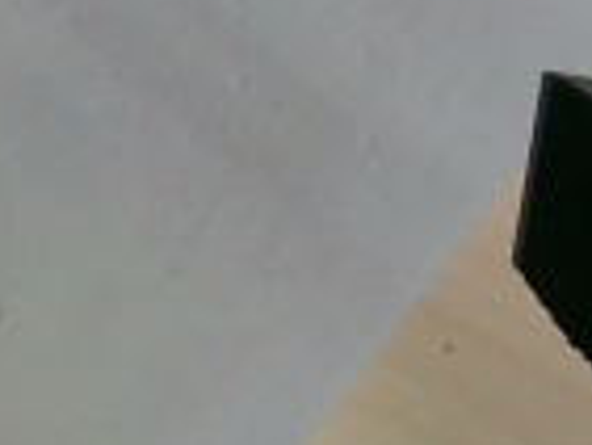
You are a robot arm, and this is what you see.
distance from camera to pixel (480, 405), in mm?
About 329mm.
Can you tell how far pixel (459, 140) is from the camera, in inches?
The camera is 11.2in from pixel (459, 140).
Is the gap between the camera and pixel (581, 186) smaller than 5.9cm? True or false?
false
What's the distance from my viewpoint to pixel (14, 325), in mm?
259mm from the camera.
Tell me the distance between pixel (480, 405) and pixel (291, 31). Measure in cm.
It comes to 14.5cm.
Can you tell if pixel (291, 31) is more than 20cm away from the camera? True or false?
true
